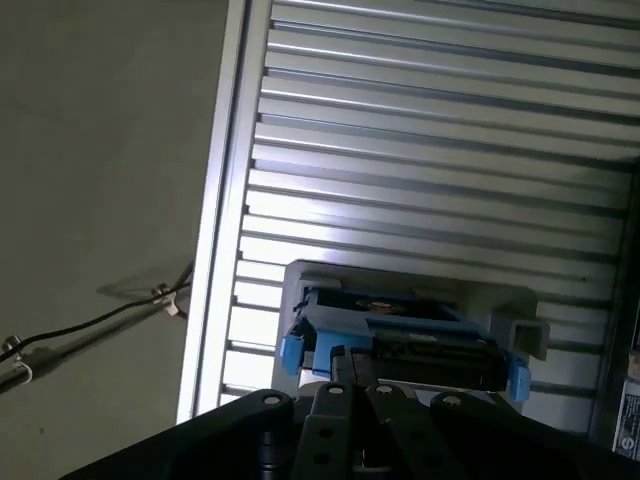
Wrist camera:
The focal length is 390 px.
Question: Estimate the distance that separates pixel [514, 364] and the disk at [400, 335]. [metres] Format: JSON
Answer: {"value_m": 0.054}

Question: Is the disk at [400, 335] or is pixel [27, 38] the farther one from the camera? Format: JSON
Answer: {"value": "pixel [27, 38]"}

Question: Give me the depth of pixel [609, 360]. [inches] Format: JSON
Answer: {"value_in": 13.0}

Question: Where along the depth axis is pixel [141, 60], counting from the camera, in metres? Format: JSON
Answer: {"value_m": 1.158}

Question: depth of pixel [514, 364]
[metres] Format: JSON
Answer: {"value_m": 0.182}

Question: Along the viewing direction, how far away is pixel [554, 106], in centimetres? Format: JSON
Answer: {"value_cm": 33.1}

